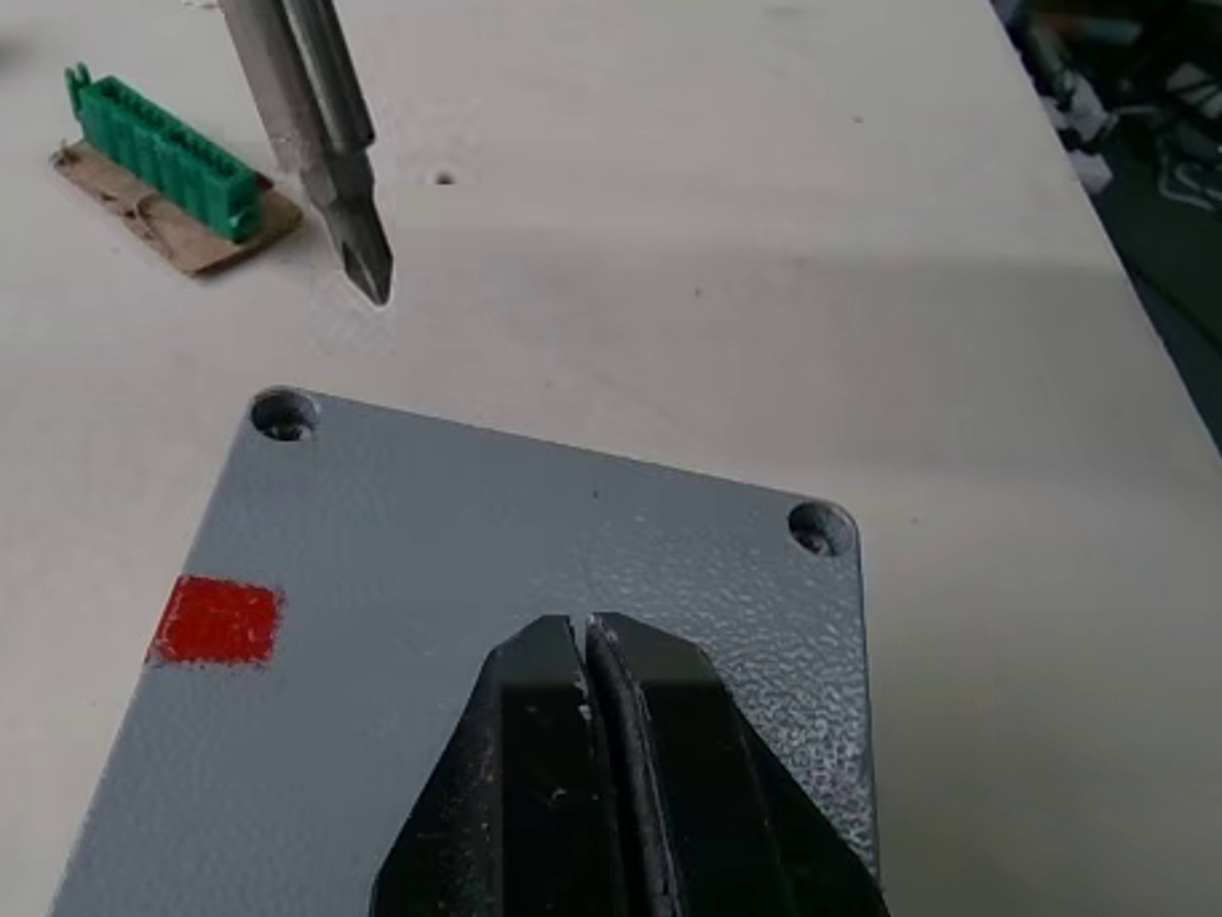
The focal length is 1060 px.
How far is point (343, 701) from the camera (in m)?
0.102
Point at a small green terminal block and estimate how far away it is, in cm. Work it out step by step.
Pixel: (209, 183)
Opposite edges: (142, 179), (180, 124)
Apparent span = √((180 − 142)² + (179 − 124)²) = 67 px
True span ≈ 1.4 cm
Distance = focal length × true span ÷ apparent span = 1060 × 1.4 ÷ 67 = 22.1 cm
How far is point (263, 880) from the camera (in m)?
0.091
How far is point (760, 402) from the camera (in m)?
0.211
